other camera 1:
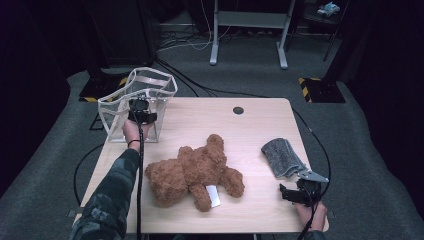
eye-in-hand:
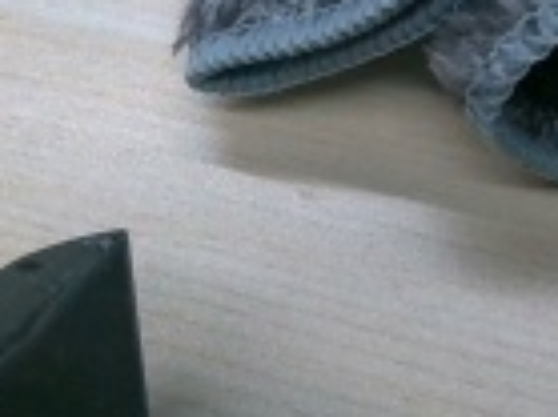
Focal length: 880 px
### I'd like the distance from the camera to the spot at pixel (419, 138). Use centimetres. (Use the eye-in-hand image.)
11.8

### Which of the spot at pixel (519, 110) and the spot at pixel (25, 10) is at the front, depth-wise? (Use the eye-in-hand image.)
spot at pixel (519, 110)

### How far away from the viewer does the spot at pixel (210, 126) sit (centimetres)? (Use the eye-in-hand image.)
12.4

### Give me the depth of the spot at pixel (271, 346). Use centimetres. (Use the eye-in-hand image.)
10.7

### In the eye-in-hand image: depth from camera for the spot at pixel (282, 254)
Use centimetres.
11.3

